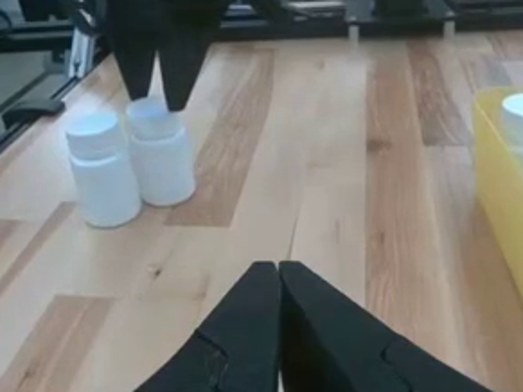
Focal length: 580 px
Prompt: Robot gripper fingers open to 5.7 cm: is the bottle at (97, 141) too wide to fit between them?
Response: no

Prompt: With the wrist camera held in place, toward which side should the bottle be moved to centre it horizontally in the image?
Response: right

